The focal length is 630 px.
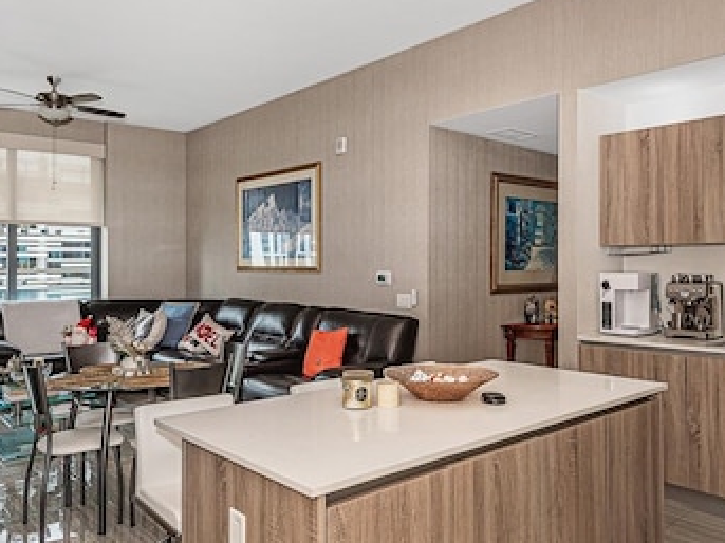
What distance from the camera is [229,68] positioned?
5.44 metres

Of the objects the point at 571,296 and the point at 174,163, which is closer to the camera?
the point at 571,296

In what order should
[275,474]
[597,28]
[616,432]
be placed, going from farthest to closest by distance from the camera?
[597,28]
[616,432]
[275,474]

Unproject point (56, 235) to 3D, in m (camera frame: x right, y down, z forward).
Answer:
(-3.55, -0.43, 7.46)

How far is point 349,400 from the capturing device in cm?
201

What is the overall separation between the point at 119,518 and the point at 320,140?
3.67 m

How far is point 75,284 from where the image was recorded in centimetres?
761

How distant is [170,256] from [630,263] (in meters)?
5.82

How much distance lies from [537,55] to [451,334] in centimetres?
220

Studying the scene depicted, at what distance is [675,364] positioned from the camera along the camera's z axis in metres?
3.33

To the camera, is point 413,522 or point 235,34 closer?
point 413,522

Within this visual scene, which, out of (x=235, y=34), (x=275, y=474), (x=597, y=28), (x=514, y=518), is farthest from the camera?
(x=235, y=34)

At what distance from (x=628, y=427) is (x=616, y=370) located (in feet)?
4.82

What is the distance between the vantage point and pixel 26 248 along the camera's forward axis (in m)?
7.28

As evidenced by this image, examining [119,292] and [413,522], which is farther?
[119,292]

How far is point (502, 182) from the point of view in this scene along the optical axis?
215 inches

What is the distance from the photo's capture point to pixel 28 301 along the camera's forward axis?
6994 mm

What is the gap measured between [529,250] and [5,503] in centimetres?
444

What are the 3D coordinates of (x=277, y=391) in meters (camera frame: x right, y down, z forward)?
(-0.61, 0.87, 4.62)

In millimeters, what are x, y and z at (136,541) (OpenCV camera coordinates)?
(-1110, 1334, 3161)

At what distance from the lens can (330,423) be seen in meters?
1.84

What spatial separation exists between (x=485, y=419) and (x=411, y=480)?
0.41 meters

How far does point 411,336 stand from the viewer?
4701 millimetres
